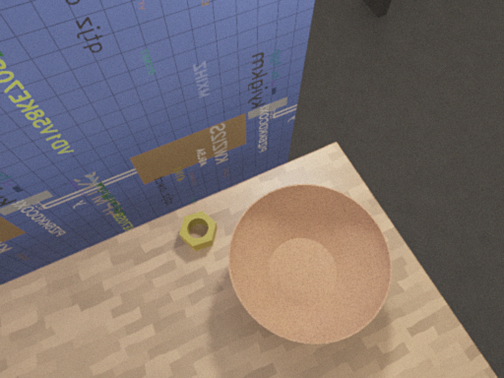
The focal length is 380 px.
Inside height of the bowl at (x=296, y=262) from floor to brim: 0.059 metres
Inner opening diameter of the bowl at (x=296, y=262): 0.161 metres
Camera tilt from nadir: 26°
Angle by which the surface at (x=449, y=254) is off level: 0°
